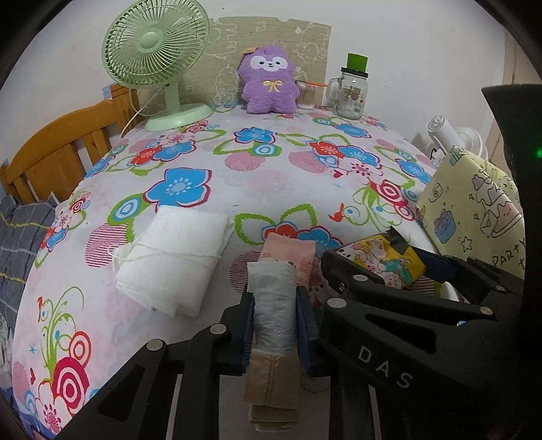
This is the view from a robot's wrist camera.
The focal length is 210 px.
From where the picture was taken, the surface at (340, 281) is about 11.0 cm away.
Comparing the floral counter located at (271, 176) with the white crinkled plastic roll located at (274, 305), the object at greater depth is the floral counter.
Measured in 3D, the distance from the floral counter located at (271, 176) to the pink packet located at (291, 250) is 11.4 cm.
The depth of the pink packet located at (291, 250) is 15.4 cm.
